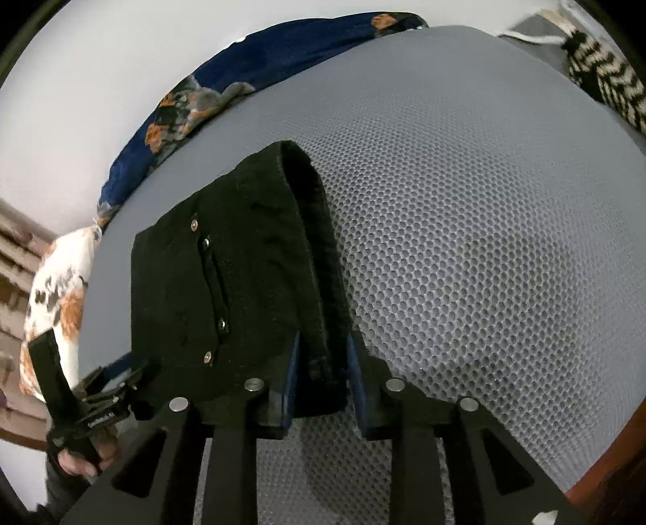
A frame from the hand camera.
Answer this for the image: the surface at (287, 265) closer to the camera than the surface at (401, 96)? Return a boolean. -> True
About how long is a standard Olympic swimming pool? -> An Olympic swimming pool is 50 metres long.
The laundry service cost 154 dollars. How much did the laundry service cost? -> The laundry service cost 154 dollars.
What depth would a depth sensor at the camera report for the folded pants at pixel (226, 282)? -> About 0.162 m
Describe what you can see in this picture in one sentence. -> A folded black garment with metal buttons lies on a grey mesh-textured surface in front of gripper jaws, with patterned fabrics around the edges.
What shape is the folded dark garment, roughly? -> Roughly rectangular
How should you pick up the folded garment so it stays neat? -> Grip all the layers together gently
